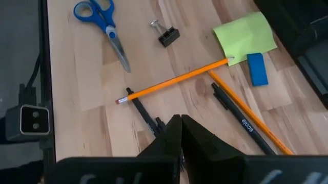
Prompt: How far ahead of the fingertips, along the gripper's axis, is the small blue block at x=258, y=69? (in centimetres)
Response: Still 13.6 cm.

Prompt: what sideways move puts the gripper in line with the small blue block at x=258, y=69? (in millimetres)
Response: Roughly 118 mm right for the small blue block at x=258, y=69.

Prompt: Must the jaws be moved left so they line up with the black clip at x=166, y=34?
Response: Yes.

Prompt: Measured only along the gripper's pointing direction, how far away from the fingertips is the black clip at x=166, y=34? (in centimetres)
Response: That'd be 19.6 cm.

